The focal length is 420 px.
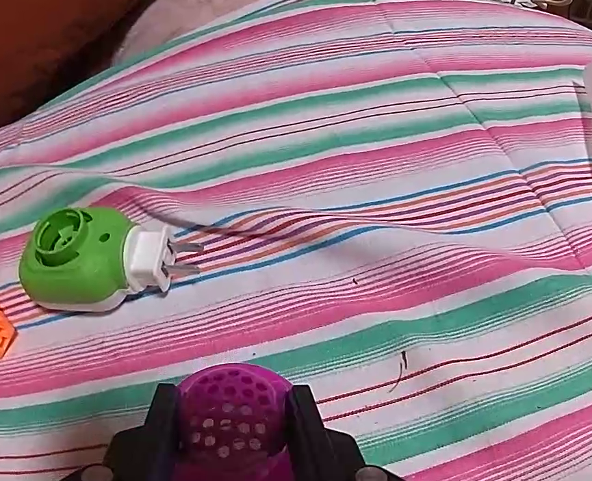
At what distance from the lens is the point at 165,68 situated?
32.4 centimetres

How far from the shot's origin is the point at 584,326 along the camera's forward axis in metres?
0.16

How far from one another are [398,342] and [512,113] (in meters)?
0.20

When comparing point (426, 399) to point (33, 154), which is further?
point (33, 154)

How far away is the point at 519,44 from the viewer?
12.90 inches

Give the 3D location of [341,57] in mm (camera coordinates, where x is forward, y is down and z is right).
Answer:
(307, -143, 39)

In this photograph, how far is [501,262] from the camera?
17.9 cm

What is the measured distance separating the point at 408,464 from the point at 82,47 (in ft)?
1.58

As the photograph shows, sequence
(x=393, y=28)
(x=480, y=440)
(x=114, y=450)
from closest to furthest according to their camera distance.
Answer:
1. (x=114, y=450)
2. (x=480, y=440)
3. (x=393, y=28)

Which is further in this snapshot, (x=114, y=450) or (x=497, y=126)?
(x=497, y=126)

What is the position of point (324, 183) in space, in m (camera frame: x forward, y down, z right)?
(0.227, -0.031, 0.015)

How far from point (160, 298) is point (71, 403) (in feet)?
0.21

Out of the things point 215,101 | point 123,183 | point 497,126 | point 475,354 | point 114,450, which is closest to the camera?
point 114,450

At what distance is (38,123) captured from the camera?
0.30m

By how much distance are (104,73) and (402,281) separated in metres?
0.32

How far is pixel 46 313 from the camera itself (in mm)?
188

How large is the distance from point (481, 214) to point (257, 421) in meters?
0.16

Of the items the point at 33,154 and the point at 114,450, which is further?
the point at 33,154

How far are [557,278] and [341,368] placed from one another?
0.11 meters

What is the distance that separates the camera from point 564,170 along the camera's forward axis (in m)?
0.23

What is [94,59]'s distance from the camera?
1.431 ft

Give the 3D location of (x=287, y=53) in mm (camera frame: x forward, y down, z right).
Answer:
(317, -151, -3)

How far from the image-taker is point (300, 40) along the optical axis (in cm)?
32.7
